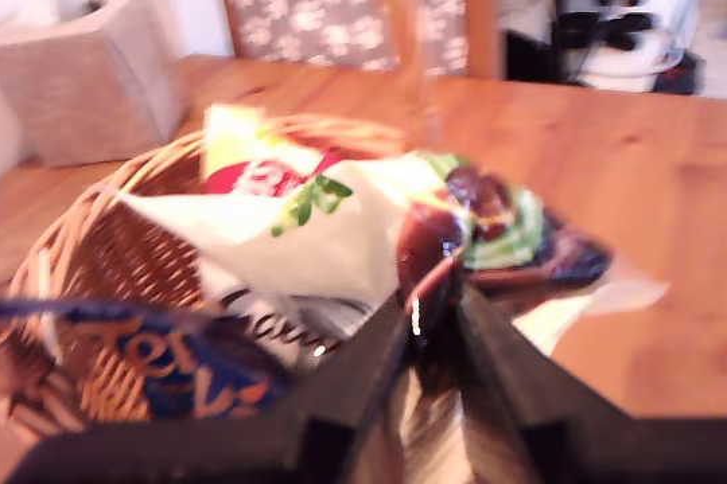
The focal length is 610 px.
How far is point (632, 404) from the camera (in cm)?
28.3
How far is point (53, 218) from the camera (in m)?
0.49
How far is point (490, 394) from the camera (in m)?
0.09
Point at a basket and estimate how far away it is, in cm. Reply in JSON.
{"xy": [101, 252], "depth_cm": 27.8}
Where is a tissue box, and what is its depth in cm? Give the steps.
Location: (89, 84)
Edge pixels: (66, 22), (114, 159)
Span in the image = √((114 - 66)² + (159 - 22)²) = 145 px
Physical span ≈ 12.2 cm
Depth = focal length × physical span / span in the image = 610 × 12.2 / 145 = 51.3 cm
